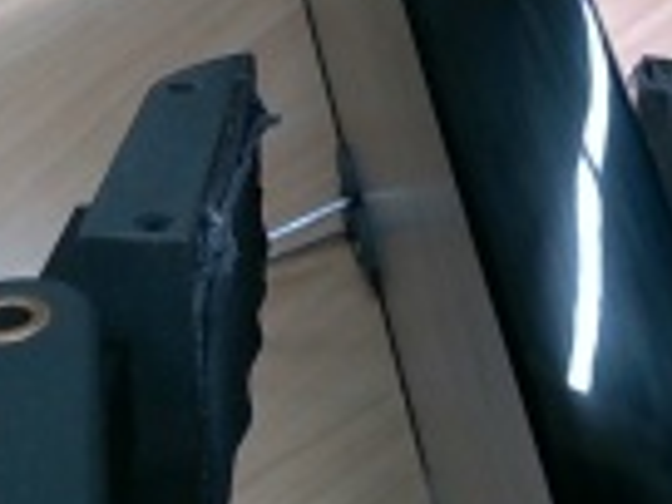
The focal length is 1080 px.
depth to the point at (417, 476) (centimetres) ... 36
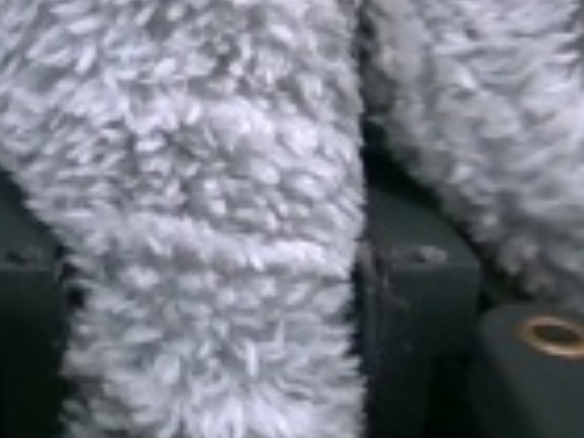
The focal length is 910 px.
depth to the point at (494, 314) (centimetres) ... 8
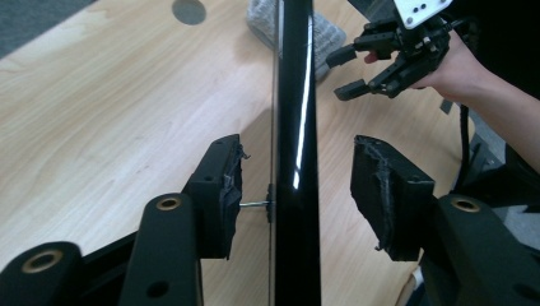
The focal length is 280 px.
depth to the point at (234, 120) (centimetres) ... 39
